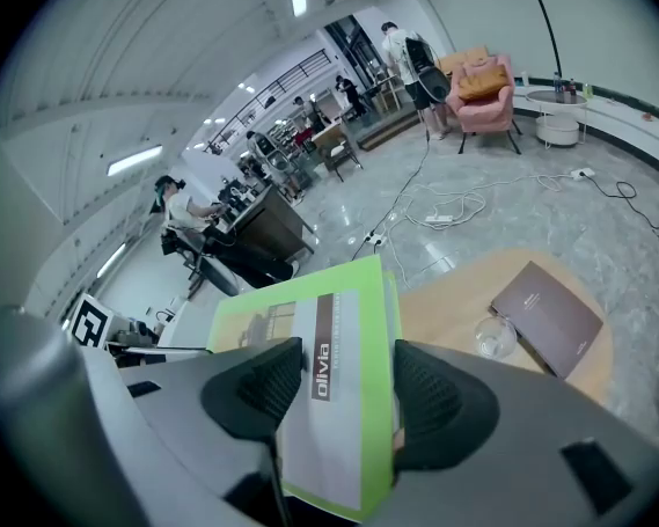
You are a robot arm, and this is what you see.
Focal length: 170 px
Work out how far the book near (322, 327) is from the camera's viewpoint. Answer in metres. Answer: Approximately 0.10 m.
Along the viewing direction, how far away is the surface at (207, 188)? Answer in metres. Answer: Approximately 3.62 m.
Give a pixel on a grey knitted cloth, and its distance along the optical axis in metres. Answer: I don't see a grey knitted cloth.
